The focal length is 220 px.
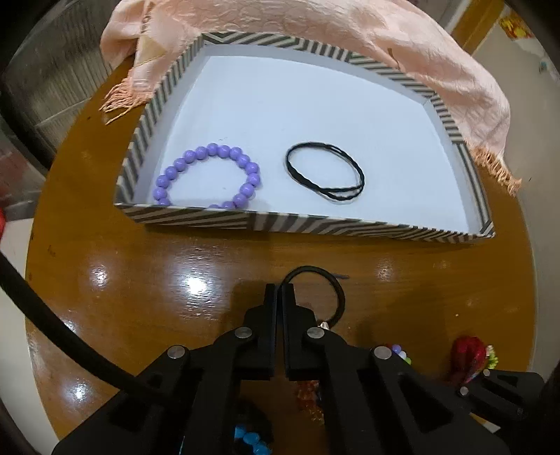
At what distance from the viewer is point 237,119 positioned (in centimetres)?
16.1

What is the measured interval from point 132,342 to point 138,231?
7.7 cm

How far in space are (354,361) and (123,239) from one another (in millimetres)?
156

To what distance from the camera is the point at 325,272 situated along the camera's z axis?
138 millimetres

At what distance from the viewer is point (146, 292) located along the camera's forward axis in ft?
0.385

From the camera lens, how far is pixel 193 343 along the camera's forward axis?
0.374ft

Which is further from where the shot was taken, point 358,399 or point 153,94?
point 153,94

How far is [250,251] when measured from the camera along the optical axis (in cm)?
13.7

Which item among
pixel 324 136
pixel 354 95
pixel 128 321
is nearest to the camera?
pixel 128 321

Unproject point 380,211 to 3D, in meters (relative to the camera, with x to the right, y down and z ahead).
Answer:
(0.081, -0.019, 0.160)

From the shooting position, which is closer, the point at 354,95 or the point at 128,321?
the point at 128,321

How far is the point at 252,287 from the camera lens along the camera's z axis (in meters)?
0.130

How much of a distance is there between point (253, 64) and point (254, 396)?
31.0 centimetres

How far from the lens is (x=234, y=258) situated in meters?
0.134

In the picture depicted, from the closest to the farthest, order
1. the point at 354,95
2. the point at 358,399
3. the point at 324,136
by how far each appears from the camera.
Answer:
the point at 358,399, the point at 324,136, the point at 354,95

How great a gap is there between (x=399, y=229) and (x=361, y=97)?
17.5 centimetres

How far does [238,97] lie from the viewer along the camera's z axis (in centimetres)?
16.9

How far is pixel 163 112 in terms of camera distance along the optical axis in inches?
5.28

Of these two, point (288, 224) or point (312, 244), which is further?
point (312, 244)

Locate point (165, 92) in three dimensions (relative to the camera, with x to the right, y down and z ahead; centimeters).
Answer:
(-9.4, -11.6, 12.8)

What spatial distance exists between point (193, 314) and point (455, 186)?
30.0 centimetres

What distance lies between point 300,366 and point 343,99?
0.238 metres

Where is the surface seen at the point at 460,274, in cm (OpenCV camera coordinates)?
(18.6, 4.1, 16.3)
